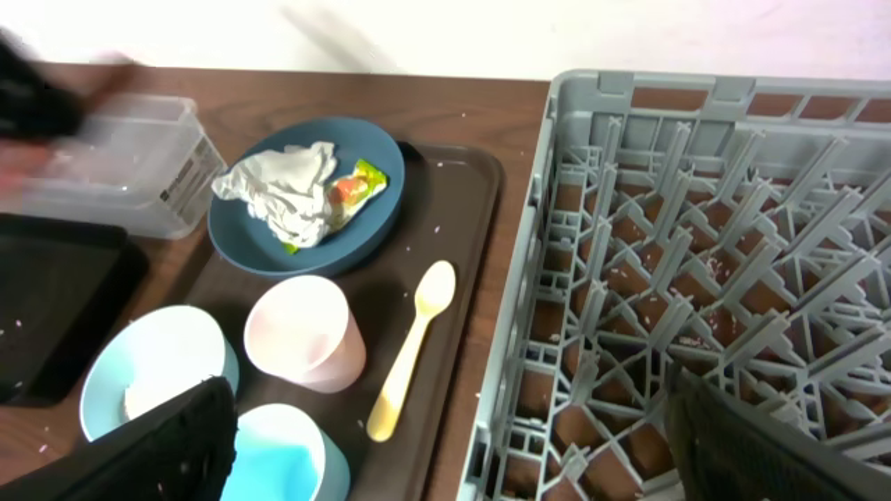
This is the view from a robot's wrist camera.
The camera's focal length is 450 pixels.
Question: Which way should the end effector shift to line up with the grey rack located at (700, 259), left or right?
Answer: right

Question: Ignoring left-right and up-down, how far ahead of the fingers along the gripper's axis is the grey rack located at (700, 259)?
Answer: 27.1 centimeters

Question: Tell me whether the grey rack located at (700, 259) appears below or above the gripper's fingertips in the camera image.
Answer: above

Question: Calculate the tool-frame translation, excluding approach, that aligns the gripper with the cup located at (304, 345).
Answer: left: 11.3 centimeters, then down: 15.4 centimeters

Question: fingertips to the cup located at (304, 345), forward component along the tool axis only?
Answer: 22.9 centimeters

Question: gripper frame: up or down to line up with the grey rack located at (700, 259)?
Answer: down

